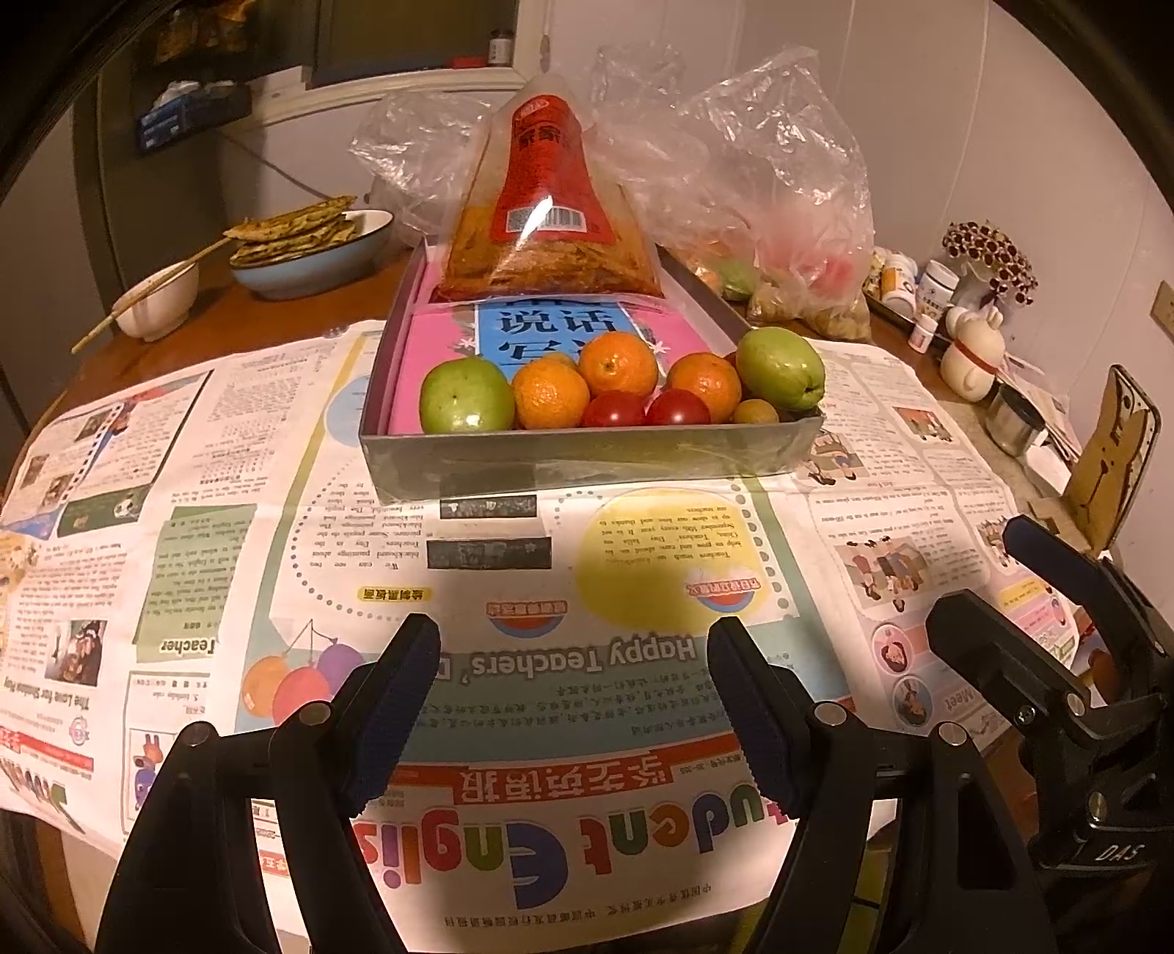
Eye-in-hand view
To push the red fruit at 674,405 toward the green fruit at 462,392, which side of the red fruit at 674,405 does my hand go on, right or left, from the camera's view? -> right
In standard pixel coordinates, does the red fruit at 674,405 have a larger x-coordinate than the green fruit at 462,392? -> yes
